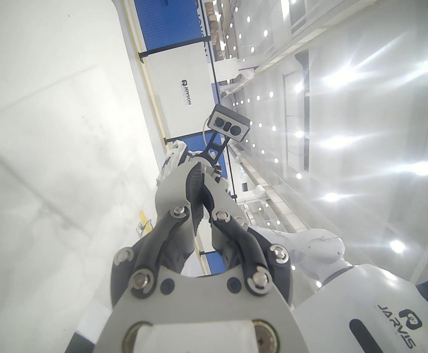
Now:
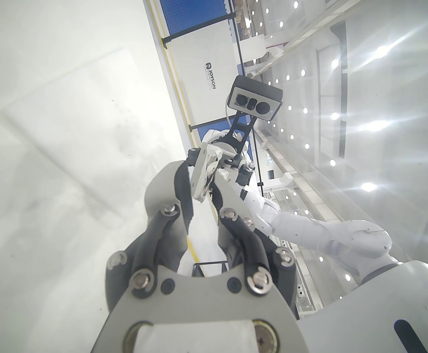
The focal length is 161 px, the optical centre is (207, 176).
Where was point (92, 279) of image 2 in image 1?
[54, 299]
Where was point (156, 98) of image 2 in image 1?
[129, 114]
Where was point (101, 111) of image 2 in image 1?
[70, 127]
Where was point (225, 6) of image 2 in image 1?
[201, 29]
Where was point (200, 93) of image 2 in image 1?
[176, 107]
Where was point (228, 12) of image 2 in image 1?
[204, 35]
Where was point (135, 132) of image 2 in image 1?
[105, 147]
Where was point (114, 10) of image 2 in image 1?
[90, 29]
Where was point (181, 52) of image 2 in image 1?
[158, 68]
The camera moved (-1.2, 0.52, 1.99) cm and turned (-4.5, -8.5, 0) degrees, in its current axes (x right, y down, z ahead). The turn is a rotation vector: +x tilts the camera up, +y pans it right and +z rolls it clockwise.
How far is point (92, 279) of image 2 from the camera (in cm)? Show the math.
In image 1: (54, 299)
Lens distortion: too large to triangulate
Estimated depth ≈ 19.5 cm
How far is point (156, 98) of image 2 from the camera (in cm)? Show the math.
In image 1: (129, 114)
Lens distortion: small
Corrected for the turn = (129, 114) rotated by (4.5, 8.5, 0) degrees = (155, 103)
Shift in y = 103 − 98 = 5 px, too small to triangulate
Estimated depth ≈ 45.5 cm
